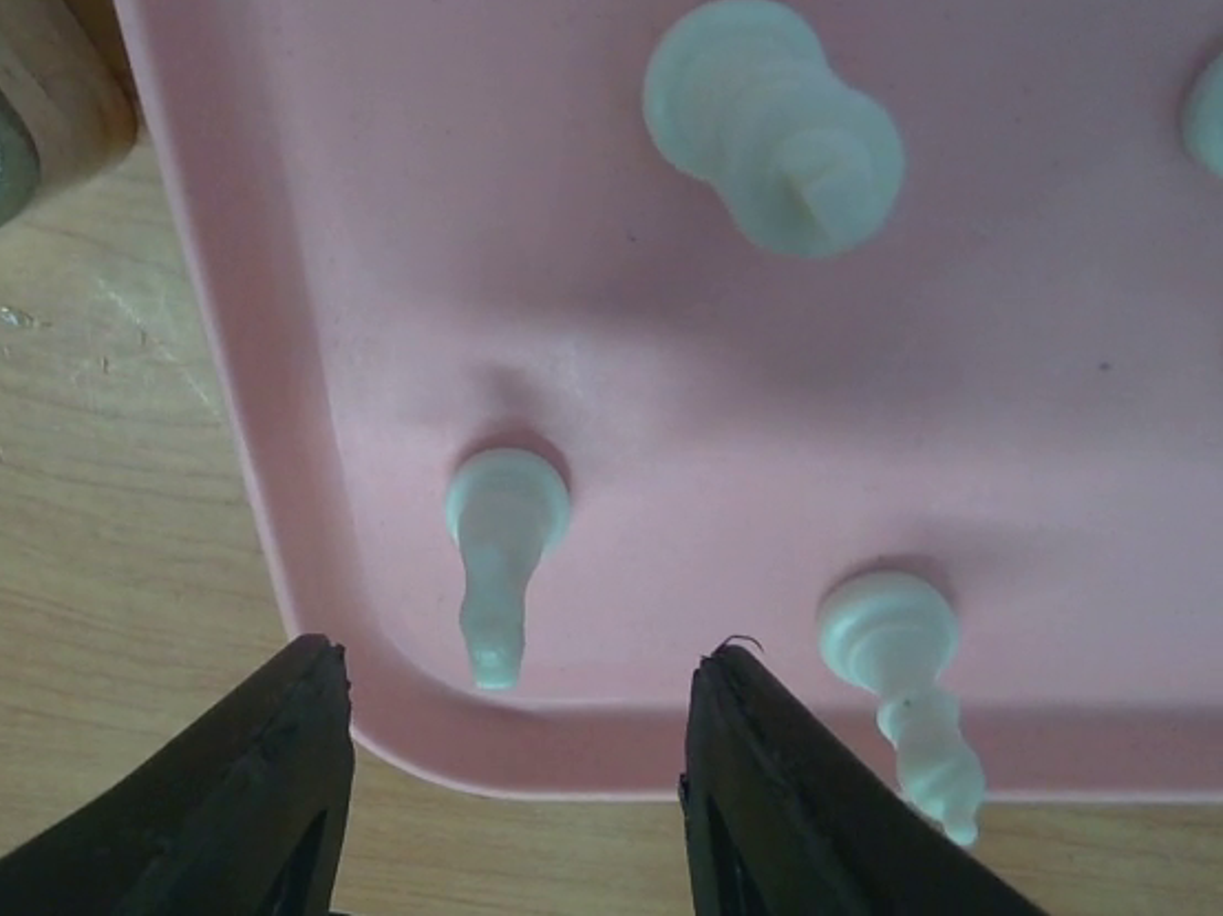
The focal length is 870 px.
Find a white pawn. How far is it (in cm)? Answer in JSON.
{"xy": [886, 623], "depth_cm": 12.4}
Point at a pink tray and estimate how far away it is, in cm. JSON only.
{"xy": [451, 252], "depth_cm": 10.9}
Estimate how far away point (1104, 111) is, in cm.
9.6
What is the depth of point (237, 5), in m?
0.096
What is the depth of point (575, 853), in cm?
16.9
